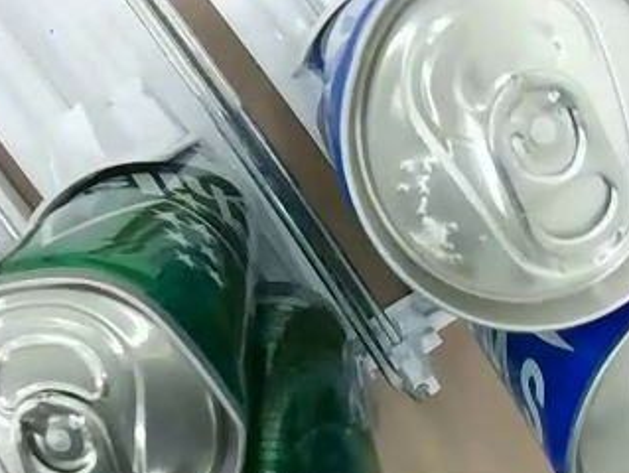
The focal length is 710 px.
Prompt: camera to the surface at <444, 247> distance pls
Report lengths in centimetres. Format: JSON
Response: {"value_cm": 8.9}

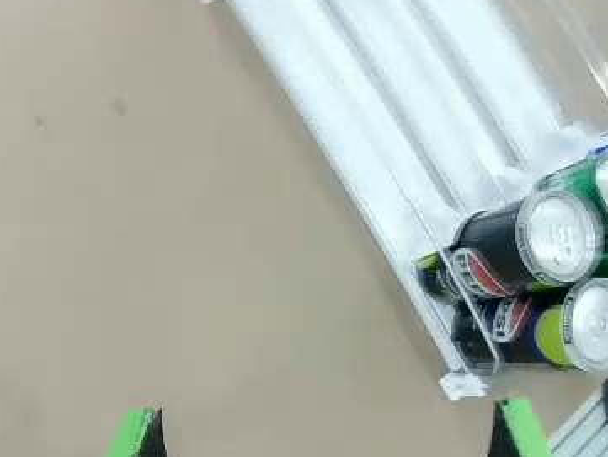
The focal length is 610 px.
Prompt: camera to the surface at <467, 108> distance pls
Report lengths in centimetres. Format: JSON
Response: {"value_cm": 49.4}

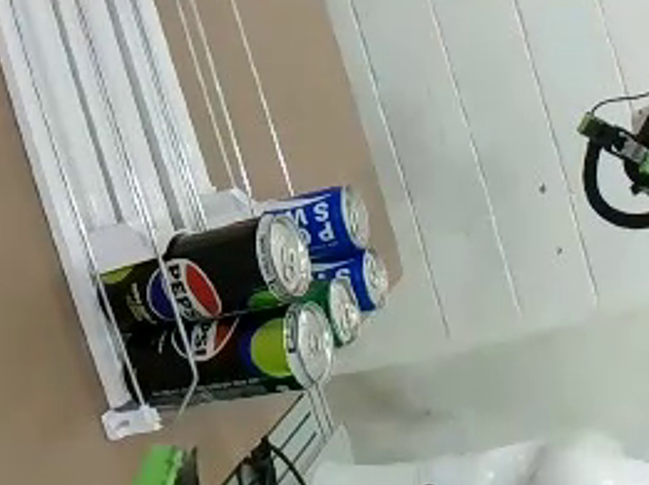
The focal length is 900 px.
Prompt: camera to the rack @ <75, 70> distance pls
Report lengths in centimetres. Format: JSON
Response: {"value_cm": 63.1}

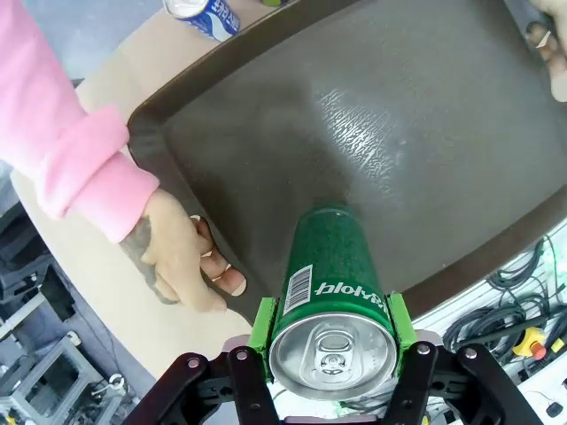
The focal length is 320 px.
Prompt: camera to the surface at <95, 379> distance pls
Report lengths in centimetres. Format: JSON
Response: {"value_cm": 172.5}

